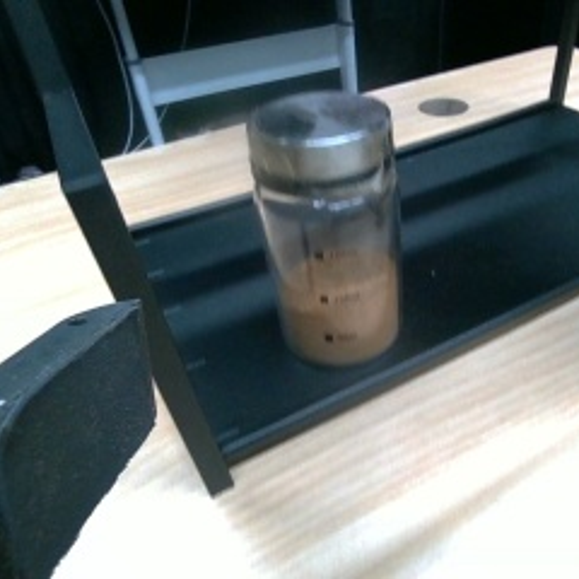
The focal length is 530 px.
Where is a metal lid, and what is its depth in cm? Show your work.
Position in the image: (322, 138)
Edge pixels: (247, 137), (389, 137)
Apparent span = 389 - 247 = 142 px
Actual span: about 5.3 cm
Depth = focal length * actual span / apparent span = 530 * 5.3 / 142 = 19.8 cm
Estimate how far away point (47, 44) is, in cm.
17.0
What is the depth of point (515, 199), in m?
0.35
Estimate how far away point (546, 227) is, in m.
0.32
